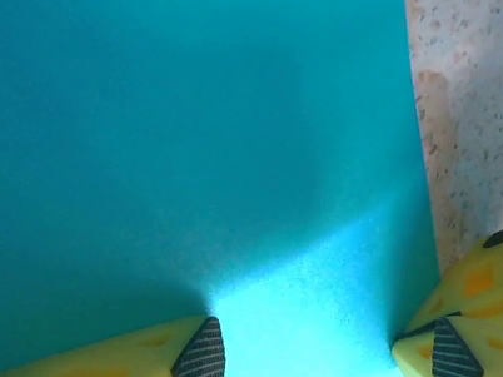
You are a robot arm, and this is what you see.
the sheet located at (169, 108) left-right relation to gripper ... Left
